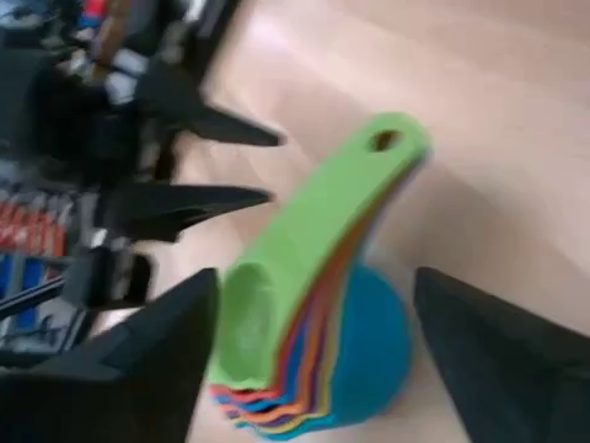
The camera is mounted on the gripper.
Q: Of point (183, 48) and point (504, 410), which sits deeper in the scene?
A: point (183, 48)
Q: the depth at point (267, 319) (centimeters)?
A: 18 cm
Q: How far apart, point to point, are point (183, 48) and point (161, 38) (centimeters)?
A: 2 cm
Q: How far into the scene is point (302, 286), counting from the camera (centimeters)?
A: 14 cm
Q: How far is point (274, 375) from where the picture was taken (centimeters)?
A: 14 cm
